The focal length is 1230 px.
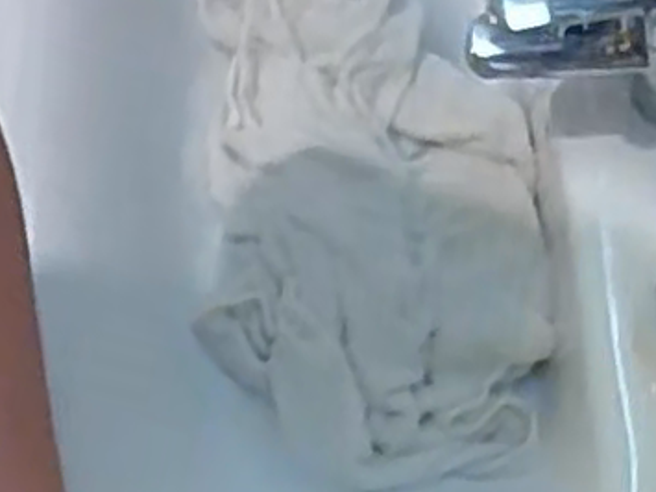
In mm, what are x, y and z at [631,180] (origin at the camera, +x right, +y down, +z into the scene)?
(153, -33, 616)

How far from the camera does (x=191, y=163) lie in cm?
71.3

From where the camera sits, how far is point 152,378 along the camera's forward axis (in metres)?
0.668

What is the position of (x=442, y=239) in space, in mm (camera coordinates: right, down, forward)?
(62, -4, 665)

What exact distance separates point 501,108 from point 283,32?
5.36 inches

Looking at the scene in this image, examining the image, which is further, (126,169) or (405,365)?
(126,169)

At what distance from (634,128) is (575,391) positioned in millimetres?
140

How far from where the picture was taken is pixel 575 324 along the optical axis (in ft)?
2.119

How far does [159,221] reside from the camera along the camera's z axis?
2.312ft

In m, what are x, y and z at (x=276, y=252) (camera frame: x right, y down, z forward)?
(-0.028, 0.003, 0.668)

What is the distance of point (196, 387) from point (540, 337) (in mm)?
186

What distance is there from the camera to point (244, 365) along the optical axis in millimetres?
665

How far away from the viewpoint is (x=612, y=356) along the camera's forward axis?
60.6 centimetres

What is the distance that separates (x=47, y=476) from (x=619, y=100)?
368 mm

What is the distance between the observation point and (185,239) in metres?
0.696

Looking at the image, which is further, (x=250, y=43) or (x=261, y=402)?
(x=250, y=43)

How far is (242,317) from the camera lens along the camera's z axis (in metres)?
0.665

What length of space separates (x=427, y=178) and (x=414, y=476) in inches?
6.66

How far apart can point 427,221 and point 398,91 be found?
0.288 feet

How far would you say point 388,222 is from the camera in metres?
0.669
